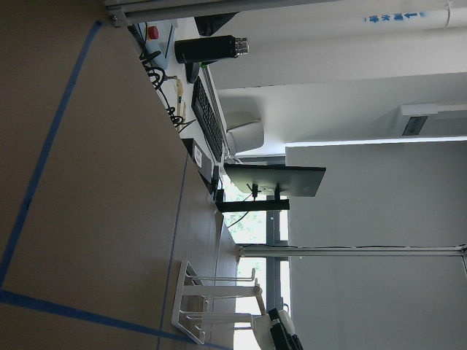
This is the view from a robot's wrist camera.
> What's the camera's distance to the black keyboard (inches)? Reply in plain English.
Looks like 53.0 inches.
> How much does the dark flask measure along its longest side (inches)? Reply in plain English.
Roughly 8.8 inches.
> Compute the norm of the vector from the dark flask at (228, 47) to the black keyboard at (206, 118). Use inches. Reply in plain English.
Around 14.5 inches.
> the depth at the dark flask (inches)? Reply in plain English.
The camera is 40.5 inches from the dark flask.
